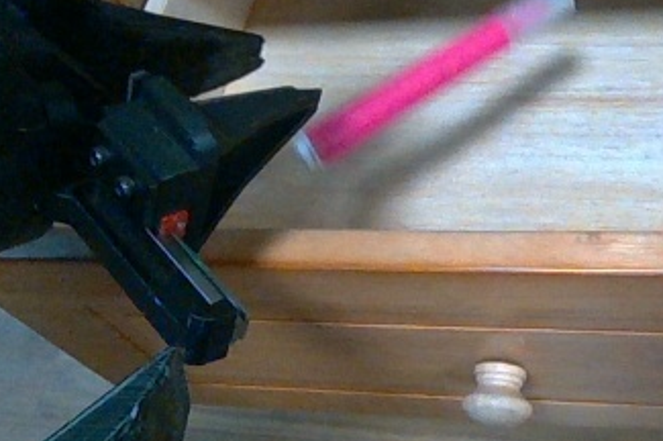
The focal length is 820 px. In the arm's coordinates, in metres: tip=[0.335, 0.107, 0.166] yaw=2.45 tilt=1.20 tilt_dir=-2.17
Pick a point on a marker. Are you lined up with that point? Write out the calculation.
Marker: pixel (427, 92)
Going straight down, the gripper lands: below the image
Gap right in the image ≈ -0.046 m
Gap up in the image ≈ 0.201 m
Image right, in the arm's axes = (cos(yaw), sin(yaw)) = (cos(2.45), sin(2.45)) = (-0.770, 0.638)
Image up, in the arm's axes = (-sin(yaw), cos(yaw)) = (-0.638, -0.770)
Move = gap right × image right + gap up × image up = -0.046 × (-0.770, 0.638) + 0.201 × (-0.638, -0.770) = (-0.093, -0.184) m
New position = tip + move = (0.335, 0.107) + (-0.093, -0.184) = (0.242, -0.077) m
Length of the move = √((-0.093)² + (-0.184)²) = 0.206 m
Lined up (within 0.02 m)? 0.206 ≥ 0.02, so no
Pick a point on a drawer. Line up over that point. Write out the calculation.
Drawer: pixel (600, 250)
Going straight down, the gripper lands: below the image
Gap right in the image ≈ 0.016 m
Gap up in the image ≈ 0.084 m
Image right, in the arm's axes = (cos(yaw), sin(yaw)) = (cos(2.45), sin(2.45)) = (-0.770, 0.638)
Image up, in the arm's axes = (-sin(yaw), cos(yaw)) = (-0.638, -0.770)
Move = gap right × image right + gap up × image up = 0.016 × (-0.770, 0.638) + 0.084 × (-0.638, -0.770) = (-0.066, -0.054) m
New position = tip + move = (0.335, 0.107) + (-0.066, -0.054) = (0.269, 0.053) m
Length of the move = √((-0.066)² + (-0.054)²) = 0.085 m
Lined up before moving (within 0.02 m)? 0.085 ≥ 0.02, so no
